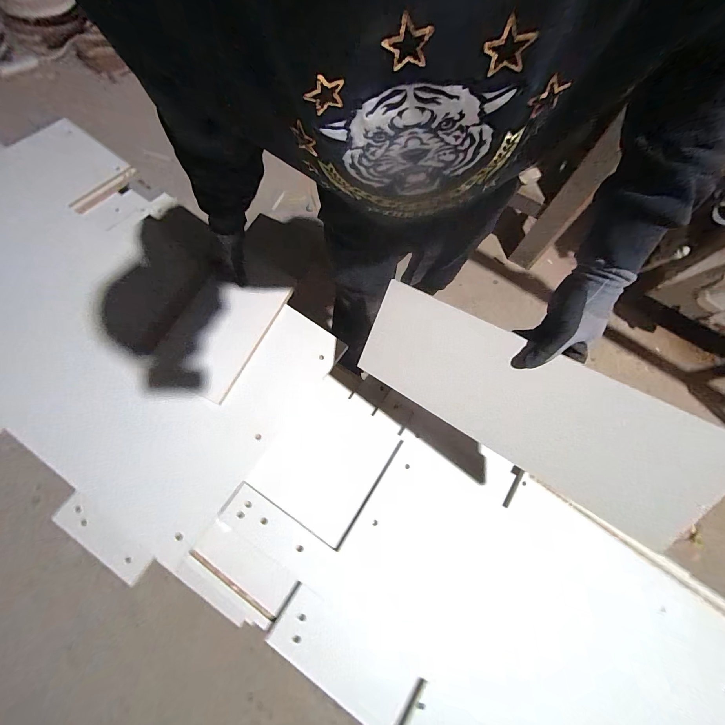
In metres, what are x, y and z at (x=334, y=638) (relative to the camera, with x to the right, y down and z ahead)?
(-0.051, 0.510, 0.565)

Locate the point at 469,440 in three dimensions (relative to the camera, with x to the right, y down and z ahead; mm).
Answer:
(255, 185, 726)

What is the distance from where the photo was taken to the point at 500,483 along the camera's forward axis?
686 millimetres

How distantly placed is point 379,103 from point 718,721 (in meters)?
1.050

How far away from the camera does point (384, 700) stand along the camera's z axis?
21.04 inches

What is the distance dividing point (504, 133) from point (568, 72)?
0.046m

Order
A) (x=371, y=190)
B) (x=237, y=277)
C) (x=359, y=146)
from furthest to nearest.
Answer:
(x=237, y=277) → (x=371, y=190) → (x=359, y=146)

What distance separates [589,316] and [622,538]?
1.933 feet

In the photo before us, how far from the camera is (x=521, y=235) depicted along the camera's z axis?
1.590 meters

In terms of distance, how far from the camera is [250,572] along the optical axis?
58.4 centimetres

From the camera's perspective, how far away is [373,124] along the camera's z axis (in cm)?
22.8

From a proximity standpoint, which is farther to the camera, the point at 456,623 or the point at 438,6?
the point at 456,623

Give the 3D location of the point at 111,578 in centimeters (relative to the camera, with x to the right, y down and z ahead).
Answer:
(-76.7, 65.9, 93.2)

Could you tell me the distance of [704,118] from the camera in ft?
0.932

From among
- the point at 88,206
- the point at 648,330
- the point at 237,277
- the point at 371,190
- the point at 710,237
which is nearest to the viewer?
the point at 371,190

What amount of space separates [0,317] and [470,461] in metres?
1.248

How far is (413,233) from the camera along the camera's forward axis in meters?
0.553

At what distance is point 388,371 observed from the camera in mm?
541

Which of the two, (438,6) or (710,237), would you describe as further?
(710,237)

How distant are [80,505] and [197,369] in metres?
0.422

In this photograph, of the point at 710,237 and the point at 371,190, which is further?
the point at 710,237

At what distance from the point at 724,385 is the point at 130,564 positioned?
2.212m

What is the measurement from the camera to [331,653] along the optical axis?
1.819 ft
